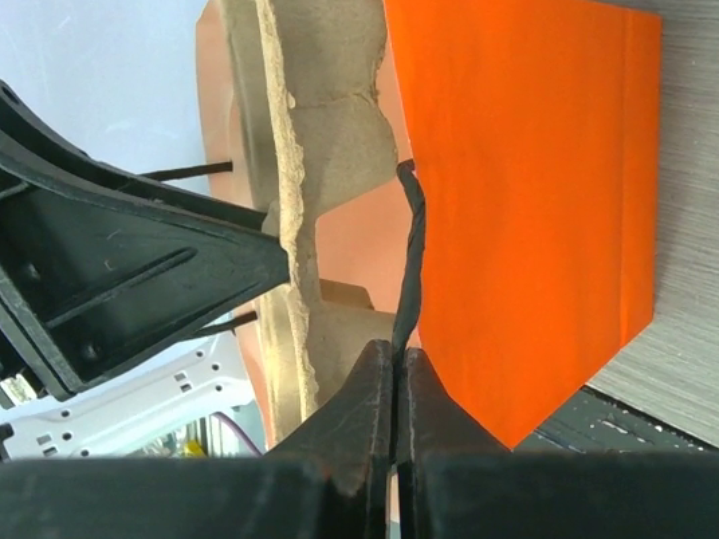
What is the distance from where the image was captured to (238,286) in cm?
20.0

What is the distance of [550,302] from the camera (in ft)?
0.916

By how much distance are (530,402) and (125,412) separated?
34.1cm

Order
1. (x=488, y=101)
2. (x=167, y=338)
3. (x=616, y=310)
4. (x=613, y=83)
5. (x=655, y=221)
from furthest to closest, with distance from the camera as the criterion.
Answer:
(x=655, y=221) → (x=616, y=310) → (x=613, y=83) → (x=488, y=101) → (x=167, y=338)

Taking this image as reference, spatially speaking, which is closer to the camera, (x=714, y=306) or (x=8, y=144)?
(x=8, y=144)

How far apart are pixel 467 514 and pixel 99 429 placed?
49.5cm

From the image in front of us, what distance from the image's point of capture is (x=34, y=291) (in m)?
0.176

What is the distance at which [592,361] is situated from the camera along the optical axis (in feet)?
1.084

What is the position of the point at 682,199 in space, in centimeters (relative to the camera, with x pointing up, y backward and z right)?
(4.8, -37.3, 21.7)

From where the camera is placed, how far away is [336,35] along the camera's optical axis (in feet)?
0.569

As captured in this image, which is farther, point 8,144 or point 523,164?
point 523,164

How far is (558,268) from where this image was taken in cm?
28.2

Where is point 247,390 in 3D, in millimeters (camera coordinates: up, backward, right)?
(-106, -512, -96)

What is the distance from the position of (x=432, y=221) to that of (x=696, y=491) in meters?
0.178

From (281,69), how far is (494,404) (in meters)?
0.163

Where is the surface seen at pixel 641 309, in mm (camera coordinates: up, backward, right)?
(-27, -385, 195)

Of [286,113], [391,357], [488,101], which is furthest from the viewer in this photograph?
[488,101]

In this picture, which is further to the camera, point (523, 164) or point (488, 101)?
point (523, 164)

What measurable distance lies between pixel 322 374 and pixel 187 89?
66.1 cm

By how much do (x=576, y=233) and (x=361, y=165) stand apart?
15.5 centimetres

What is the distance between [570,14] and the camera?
26.4cm

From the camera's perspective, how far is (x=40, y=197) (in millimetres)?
179

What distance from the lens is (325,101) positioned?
0.173 metres
